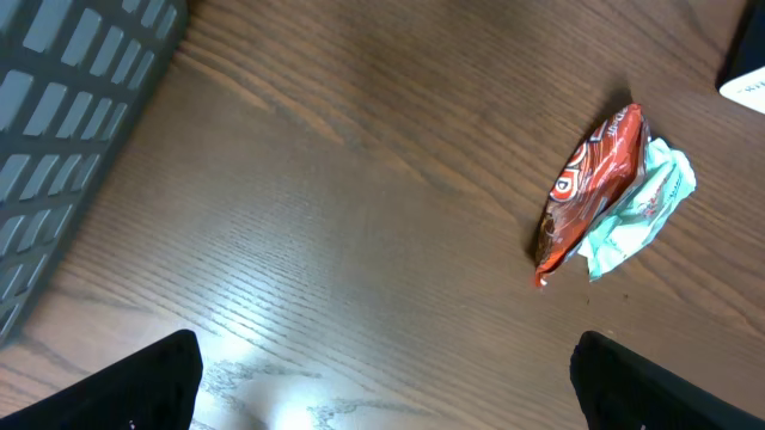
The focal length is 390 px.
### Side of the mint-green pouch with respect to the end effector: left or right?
Right

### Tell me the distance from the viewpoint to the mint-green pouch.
301 mm

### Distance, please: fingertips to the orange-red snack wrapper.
287 mm

